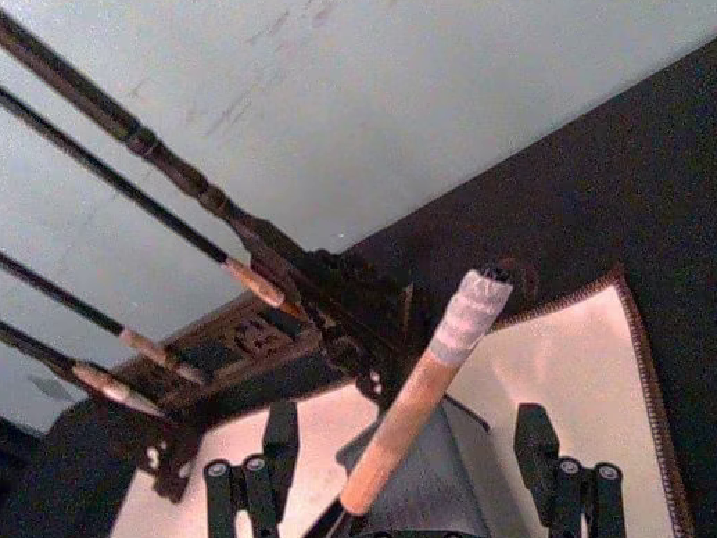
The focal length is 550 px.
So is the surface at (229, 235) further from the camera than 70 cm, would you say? No.
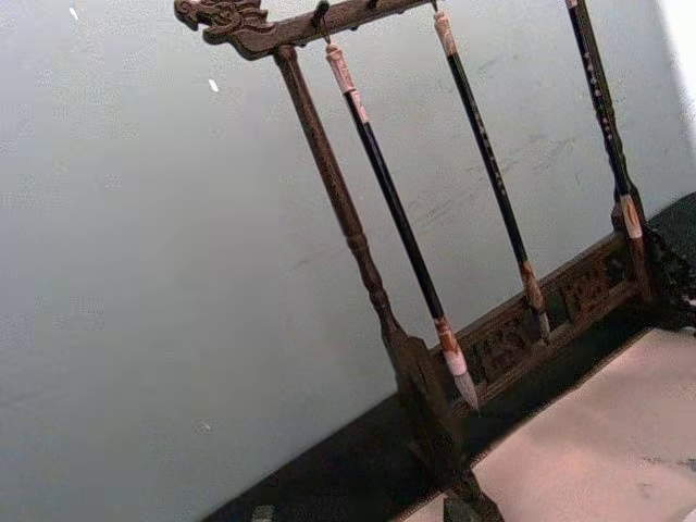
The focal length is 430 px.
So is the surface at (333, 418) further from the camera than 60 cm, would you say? No.
